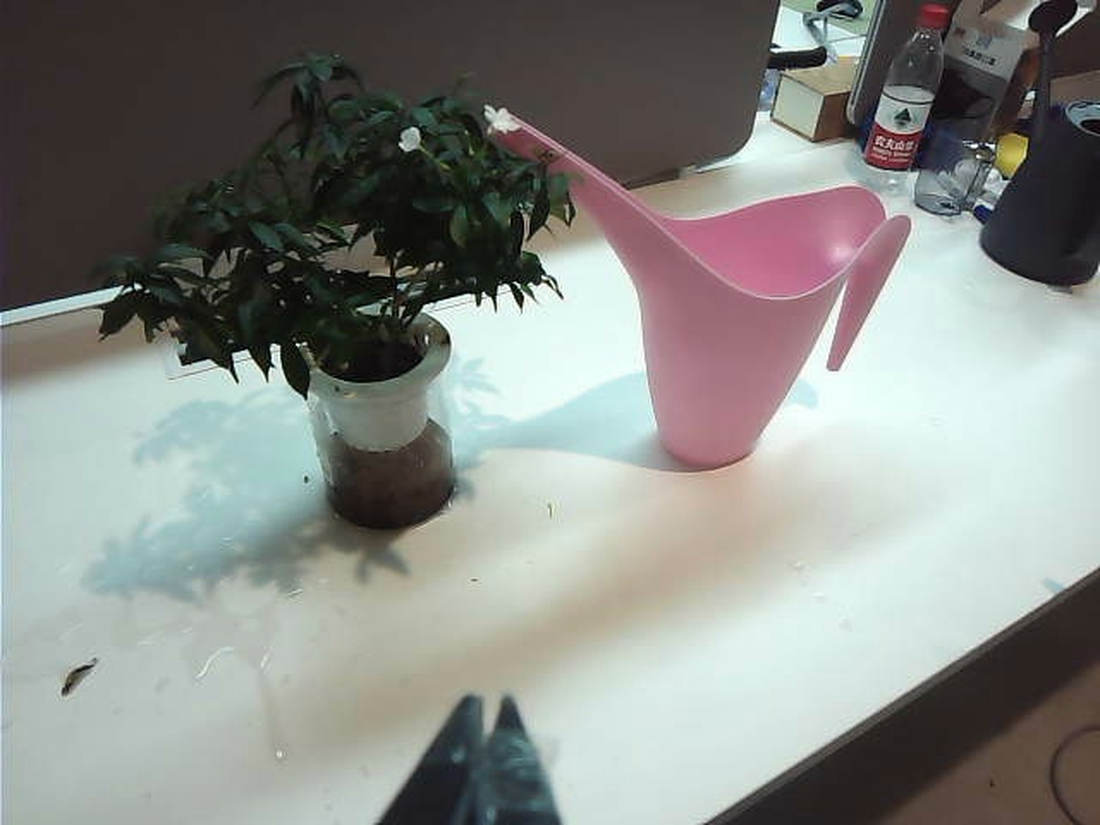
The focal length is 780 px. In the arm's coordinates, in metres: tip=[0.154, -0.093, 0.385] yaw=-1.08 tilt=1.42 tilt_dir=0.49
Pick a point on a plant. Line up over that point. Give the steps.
Plant: pixel (344, 243)
Where the gripper would land: below the image
Offset right in the image ≈ -0.117 m
Offset up in the image ≈ 0.355 m
Image right, in the arm's axes = (cos(yaw), sin(yaw)) = (cos(-1.08), sin(-1.08)) = (0.471, -0.882)
Image up, in the arm's axes = (-sin(yaw), cos(yaw)) = (0.882, 0.471)
Move = offset right × image right + offset up × image up = -0.117 × (0.471, -0.882) + 0.355 × (0.882, 0.471) = (0.258, 0.270) m
Goal = tip + move = (0.154, -0.093) + (0.258, 0.270) = (0.412, 0.177) m
Distance to move = √(0.258² + 0.270²) = 0.373 m
Already lined up (within 0.02 m)? 0.373 ≥ 0.02, so no
